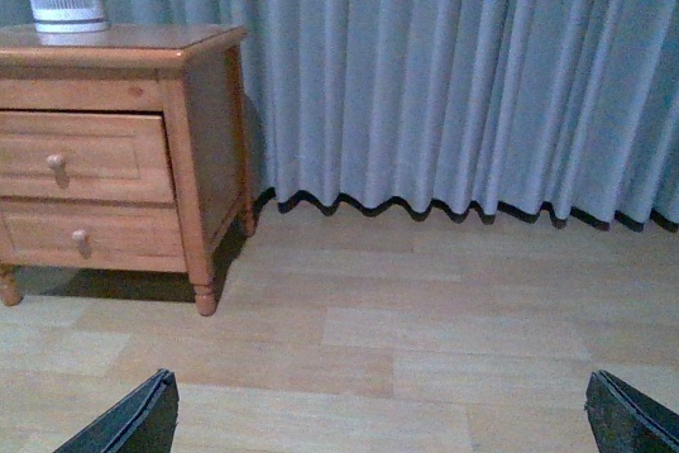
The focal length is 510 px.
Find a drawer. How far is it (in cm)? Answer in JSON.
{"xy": [6, 153], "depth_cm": 82.1}
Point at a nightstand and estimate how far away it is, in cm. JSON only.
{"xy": [91, 149], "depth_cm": 81.6}
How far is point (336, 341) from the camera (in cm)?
98.1
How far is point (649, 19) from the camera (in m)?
0.948
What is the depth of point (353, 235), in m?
1.334
